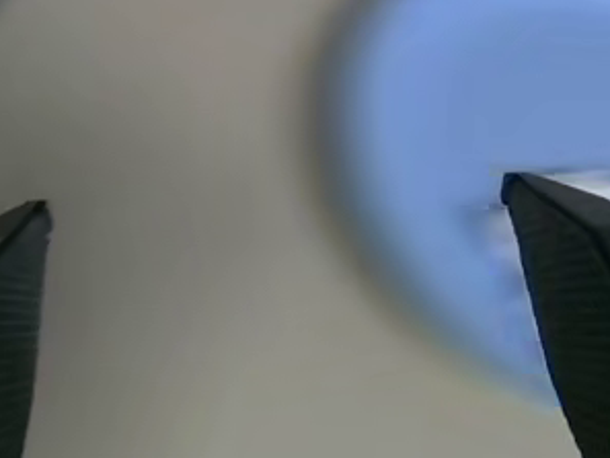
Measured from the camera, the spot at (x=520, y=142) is 277mm away.
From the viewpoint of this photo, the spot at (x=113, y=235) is 252mm away.
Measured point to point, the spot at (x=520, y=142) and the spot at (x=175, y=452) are 150mm apart.
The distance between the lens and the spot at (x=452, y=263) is 250mm.
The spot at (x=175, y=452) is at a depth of 235mm.
